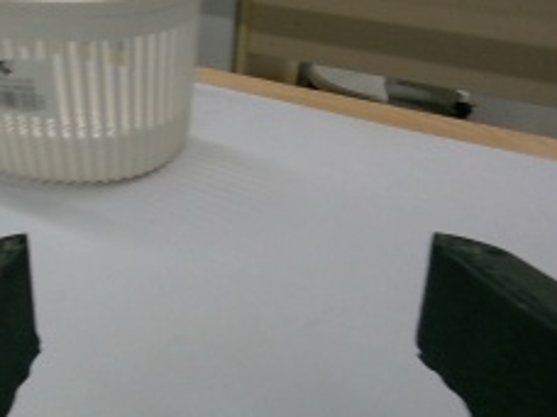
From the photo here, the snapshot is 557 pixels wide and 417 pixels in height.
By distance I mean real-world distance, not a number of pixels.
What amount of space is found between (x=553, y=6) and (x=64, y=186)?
126.9 centimetres

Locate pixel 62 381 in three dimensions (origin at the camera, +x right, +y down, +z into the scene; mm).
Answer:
(-76, 62, 176)

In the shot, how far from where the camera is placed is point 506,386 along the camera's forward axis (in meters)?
0.082

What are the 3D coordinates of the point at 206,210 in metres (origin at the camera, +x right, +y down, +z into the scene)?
(-0.039, 0.001, 0.281)

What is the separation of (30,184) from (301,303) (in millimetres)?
167

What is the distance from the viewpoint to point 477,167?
36.1cm

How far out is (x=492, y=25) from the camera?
1317 millimetres

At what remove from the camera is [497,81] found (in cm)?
137.6

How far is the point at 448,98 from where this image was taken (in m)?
2.040

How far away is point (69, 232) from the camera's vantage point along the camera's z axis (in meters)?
0.250

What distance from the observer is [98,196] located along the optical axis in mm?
280

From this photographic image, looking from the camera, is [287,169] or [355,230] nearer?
[355,230]

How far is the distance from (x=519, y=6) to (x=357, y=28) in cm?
34.5

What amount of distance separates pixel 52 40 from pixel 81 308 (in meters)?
0.125

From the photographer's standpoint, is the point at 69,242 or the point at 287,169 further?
the point at 287,169

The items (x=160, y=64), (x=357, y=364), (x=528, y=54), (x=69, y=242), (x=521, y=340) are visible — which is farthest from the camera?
(x=528, y=54)

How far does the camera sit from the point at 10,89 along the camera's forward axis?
24.7 cm

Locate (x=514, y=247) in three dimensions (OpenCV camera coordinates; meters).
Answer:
(0.115, 0.020, 0.288)

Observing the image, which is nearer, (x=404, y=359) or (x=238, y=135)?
(x=404, y=359)

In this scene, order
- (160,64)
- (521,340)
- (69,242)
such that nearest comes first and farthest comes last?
(521,340), (69,242), (160,64)

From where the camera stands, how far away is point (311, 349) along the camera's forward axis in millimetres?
208

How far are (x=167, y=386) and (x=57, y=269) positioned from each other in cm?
8.2

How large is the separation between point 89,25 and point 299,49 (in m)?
1.300
